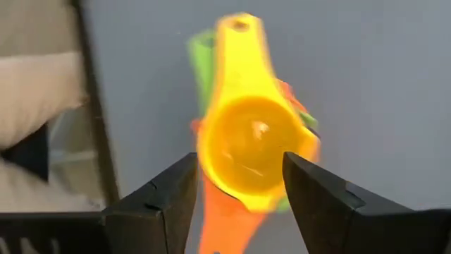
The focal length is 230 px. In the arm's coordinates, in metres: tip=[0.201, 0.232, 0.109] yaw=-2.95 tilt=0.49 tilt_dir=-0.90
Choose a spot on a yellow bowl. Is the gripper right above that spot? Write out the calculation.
Yellow bowl: pixel (246, 144)
Spot straight below the gripper: (259, 158)
Gap right in the picture ≈ -0.009 m
Gap up in the picture ≈ 0.010 m
Picture right, in the arm's axes = (cos(yaw), sin(yaw)) = (cos(-2.95), sin(-2.95)) = (-0.982, -0.190)
Picture up, in the arm's axes = (-sin(yaw), cos(yaw)) = (0.190, -0.982)
Move = gap right · picture right + gap up · picture up = -0.009 · (-0.982, -0.190) + 0.010 · (0.190, -0.982) = (0.011, -0.008) m
Goal = tip + move = (0.201, 0.232) + (0.011, -0.008) = (0.212, 0.224) m
Distance to move = √(0.011² + (-0.008)²) = 0.014 m
Lined up (within 0.02 m)? 0.014 < 0.02, so yes
